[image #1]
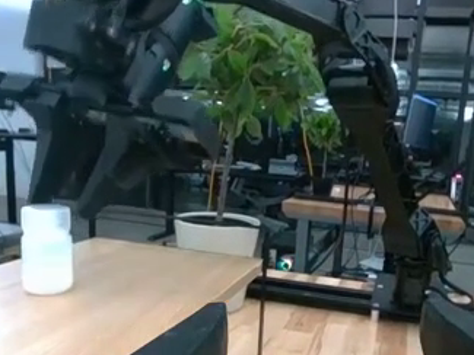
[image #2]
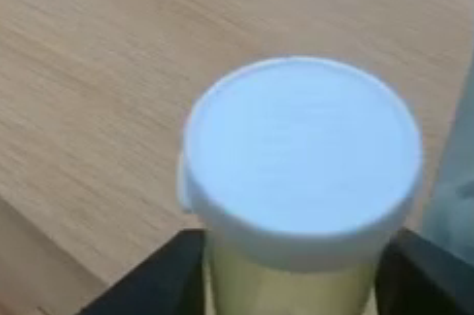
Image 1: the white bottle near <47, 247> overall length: 6.3 cm
